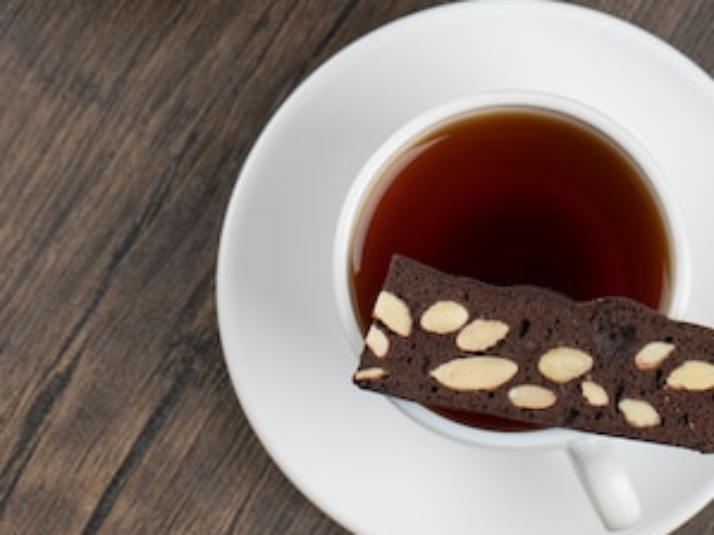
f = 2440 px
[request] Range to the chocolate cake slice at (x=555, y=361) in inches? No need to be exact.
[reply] 23
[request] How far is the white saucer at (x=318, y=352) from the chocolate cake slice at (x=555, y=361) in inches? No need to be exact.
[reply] 3
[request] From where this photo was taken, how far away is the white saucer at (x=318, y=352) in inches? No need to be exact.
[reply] 24
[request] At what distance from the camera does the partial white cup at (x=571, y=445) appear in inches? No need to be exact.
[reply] 23
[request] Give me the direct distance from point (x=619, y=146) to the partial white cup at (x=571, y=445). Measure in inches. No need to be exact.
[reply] 3
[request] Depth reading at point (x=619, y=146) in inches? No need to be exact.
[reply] 23
